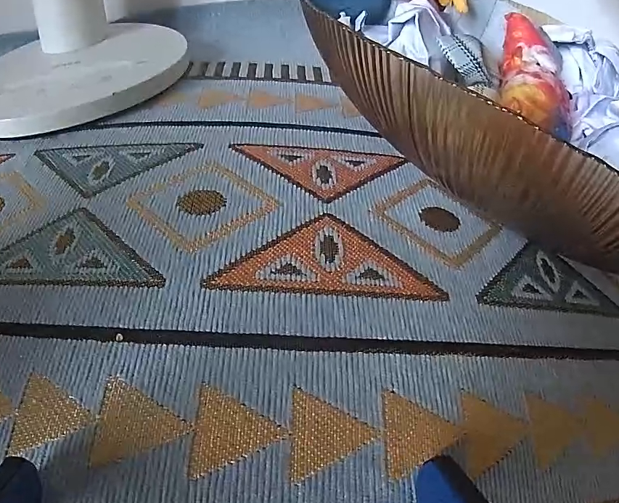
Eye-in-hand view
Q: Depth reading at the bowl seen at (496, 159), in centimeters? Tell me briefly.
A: Around 12.7 centimetres.
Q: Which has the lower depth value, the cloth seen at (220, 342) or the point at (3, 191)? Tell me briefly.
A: Going with the cloth seen at (220, 342).
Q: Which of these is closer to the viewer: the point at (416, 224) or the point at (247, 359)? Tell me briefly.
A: The point at (247, 359), by the look of it.
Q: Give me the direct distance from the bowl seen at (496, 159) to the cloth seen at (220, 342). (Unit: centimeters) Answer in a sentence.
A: I'd say 10.2 centimetres.
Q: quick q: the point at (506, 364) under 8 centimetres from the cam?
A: No.
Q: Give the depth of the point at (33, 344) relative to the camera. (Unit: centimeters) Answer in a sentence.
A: It's roughly 12.0 centimetres from the lens.
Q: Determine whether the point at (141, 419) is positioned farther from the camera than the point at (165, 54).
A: No.
